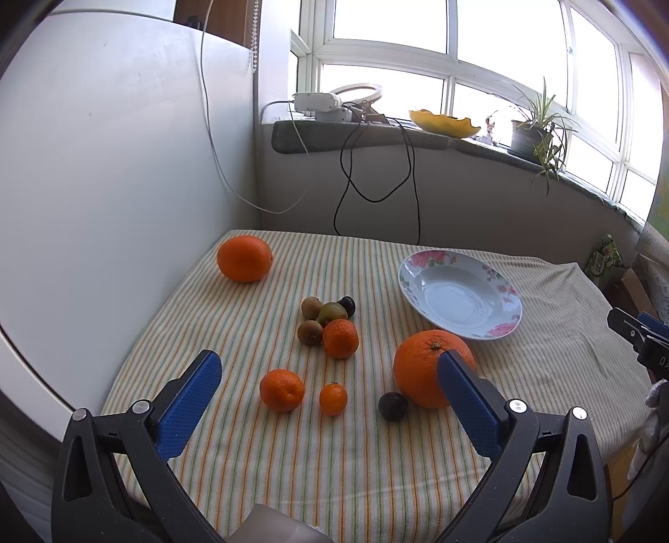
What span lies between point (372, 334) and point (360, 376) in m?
0.060

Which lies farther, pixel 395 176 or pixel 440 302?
pixel 395 176

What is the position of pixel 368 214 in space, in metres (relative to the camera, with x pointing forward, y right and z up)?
(0.628, 0.098, 0.159)

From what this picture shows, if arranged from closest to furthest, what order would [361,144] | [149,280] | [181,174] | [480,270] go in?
[149,280]
[181,174]
[480,270]
[361,144]

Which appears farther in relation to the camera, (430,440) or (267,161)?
(267,161)

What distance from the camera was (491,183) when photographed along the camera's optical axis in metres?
0.536

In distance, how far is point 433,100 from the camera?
103.1cm

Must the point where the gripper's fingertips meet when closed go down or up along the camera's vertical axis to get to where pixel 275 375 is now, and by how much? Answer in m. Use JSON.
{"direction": "down", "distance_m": 0.045}

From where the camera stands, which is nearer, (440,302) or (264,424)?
(264,424)

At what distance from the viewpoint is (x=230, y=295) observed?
0.320 meters

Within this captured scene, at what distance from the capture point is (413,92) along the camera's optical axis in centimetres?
102.4

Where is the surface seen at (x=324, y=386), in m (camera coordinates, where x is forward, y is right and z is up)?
(0.223, -0.005, -0.101)

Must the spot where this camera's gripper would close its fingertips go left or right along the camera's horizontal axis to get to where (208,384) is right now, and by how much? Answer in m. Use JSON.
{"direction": "left", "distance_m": 0.050}

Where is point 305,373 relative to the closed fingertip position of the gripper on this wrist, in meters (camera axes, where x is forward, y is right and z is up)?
(0.103, -0.023, -0.057)

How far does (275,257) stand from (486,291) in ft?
1.059

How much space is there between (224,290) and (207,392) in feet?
0.841

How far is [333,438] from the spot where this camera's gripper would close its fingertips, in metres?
0.108

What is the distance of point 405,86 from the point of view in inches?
39.65

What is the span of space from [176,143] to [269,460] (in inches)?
15.47

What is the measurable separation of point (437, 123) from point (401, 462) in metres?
0.668

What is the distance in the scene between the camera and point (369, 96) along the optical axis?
735 mm

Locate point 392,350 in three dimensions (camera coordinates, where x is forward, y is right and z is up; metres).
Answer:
(0.256, 0.066, -0.077)

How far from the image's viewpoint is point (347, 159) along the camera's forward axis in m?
0.551

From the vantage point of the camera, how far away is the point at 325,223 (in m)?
0.655

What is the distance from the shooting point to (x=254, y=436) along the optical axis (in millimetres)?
175

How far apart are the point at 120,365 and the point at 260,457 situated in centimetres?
20.0

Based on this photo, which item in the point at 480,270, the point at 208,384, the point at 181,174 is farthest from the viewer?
the point at 480,270
